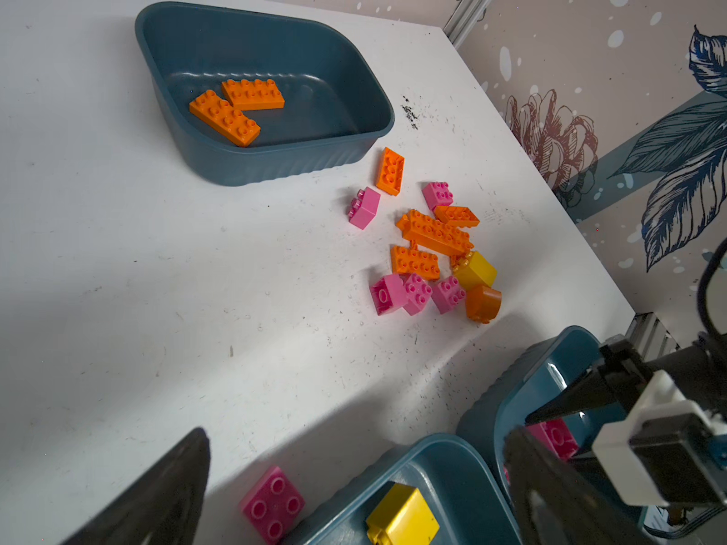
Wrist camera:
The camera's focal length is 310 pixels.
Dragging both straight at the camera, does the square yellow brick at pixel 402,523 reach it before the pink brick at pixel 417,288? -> yes
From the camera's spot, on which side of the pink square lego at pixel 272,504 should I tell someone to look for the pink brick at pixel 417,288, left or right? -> right
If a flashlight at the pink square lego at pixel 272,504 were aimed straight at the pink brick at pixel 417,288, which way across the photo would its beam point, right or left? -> right
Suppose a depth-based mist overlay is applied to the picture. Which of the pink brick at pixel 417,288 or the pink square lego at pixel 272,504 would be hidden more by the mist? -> the pink brick
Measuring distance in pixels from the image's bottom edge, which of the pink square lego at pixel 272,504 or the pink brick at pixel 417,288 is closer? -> the pink square lego
